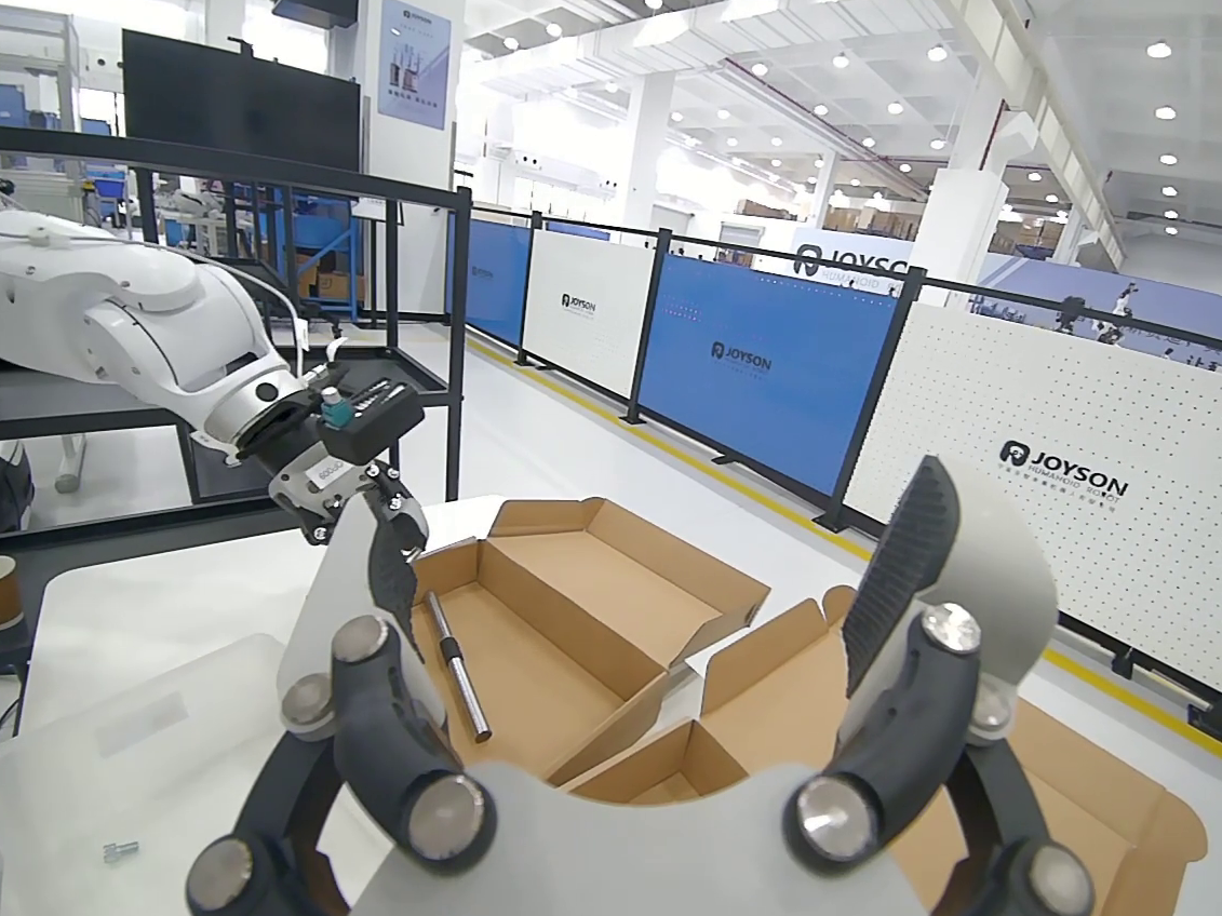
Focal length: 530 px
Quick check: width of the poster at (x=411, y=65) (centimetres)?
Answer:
It's about 34.5 cm across.
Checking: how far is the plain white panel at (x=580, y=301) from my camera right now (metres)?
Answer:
I'd say 3.109 m.
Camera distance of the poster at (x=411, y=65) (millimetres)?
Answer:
Maybe 2528 mm.
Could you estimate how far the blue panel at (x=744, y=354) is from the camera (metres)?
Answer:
Looks like 2.345 m.
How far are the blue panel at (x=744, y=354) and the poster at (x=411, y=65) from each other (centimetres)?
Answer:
About 225.3 cm apart.
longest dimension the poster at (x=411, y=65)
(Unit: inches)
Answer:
Probably 21.9 in.
